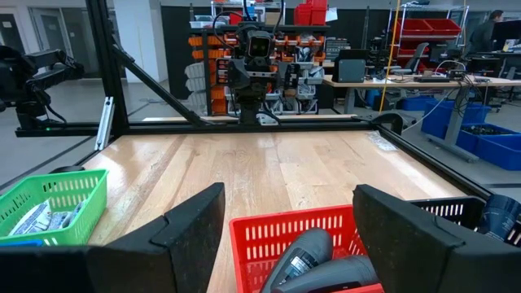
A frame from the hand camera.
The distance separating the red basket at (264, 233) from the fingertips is 20.2 cm.
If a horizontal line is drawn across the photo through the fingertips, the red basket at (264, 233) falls below it.
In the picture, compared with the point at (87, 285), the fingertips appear higher.
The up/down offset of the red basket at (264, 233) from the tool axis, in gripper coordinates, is 13.8 cm down.
